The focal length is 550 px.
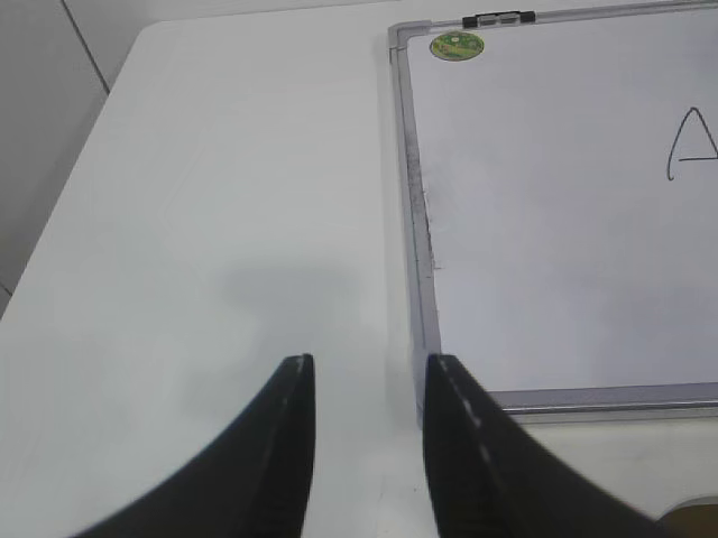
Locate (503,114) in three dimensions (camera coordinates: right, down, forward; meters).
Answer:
(0.132, -0.125, 0.508)

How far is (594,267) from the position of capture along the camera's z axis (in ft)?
1.28

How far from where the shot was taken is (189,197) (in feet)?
1.58

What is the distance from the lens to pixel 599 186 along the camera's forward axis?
439 mm

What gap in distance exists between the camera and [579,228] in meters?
0.41

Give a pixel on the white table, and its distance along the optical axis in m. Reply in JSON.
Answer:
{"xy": [223, 202], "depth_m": 0.474}

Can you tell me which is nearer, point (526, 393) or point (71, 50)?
point (526, 393)

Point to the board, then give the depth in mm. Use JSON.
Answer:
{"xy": [560, 223], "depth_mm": 419}

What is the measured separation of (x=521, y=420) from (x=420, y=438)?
2.39 inches

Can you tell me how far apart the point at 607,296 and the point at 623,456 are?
0.351 feet

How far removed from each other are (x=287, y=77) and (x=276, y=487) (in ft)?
1.83

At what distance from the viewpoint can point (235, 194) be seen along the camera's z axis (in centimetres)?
47.9

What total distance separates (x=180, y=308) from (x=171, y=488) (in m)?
0.35

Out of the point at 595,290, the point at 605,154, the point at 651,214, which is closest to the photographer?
the point at 595,290

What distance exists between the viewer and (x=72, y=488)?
1.075 ft

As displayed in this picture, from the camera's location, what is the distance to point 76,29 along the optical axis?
26.63 inches

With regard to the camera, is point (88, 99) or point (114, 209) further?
point (88, 99)

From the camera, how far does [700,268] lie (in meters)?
0.38

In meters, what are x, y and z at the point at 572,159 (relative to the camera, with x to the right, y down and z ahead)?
(0.178, -0.076, 0.462)
